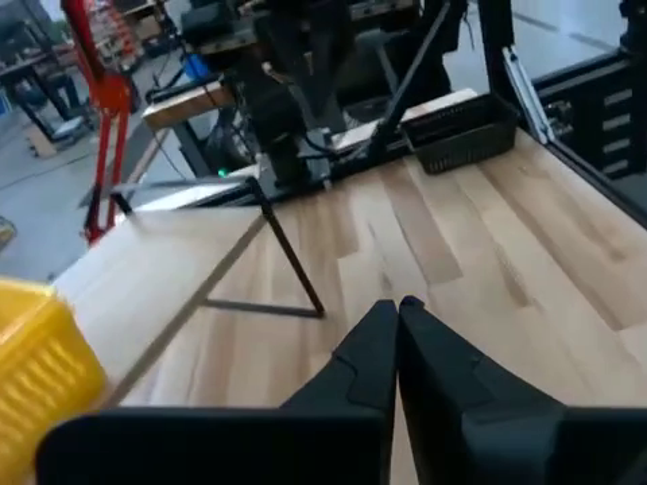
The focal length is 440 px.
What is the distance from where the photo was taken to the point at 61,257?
9.107 feet

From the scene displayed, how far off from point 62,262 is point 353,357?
306.5 centimetres

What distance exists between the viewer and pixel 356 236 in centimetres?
57.5

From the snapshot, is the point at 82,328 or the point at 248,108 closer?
the point at 82,328

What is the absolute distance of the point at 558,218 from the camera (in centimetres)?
46.3

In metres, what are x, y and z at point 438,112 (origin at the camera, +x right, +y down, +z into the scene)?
(0.179, -0.201, 0.663)

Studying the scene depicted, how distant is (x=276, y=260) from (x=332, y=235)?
0.270ft

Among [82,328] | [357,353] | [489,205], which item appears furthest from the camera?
[489,205]

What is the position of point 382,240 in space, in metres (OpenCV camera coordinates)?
(0.075, -0.003, 0.549)

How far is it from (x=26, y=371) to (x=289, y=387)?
0.232 m

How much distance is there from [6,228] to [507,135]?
3.931 meters

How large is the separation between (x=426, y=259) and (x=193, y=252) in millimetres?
252

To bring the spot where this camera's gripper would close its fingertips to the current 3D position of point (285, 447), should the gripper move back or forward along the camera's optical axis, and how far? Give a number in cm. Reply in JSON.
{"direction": "back", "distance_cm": 7.4}

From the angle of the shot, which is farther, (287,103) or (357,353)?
(287,103)

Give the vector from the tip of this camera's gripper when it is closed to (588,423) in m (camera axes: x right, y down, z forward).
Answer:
(0.001, -0.005, -0.075)

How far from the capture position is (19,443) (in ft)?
0.785

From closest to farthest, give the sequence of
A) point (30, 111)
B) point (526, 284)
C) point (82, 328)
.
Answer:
point (82, 328), point (526, 284), point (30, 111)

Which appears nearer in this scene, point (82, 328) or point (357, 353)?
point (357, 353)

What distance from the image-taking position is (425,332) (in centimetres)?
8.2

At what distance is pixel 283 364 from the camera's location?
17.68 inches

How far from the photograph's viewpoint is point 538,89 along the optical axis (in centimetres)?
67.8

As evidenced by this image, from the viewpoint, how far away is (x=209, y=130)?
1.891 meters

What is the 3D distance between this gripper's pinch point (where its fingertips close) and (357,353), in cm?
3.7

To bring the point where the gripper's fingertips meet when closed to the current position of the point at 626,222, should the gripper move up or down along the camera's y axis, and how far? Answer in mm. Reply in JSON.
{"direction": "up", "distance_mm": 40}

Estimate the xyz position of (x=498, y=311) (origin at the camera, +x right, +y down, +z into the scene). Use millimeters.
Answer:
(165, 65, 398)

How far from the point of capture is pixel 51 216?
341.7cm

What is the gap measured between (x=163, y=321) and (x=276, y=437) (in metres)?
0.311
